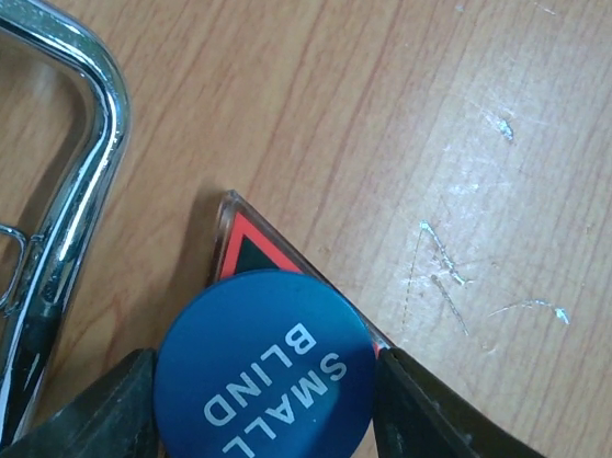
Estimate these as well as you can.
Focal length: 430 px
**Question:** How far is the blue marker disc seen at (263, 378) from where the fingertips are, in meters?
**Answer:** 0.011 meters

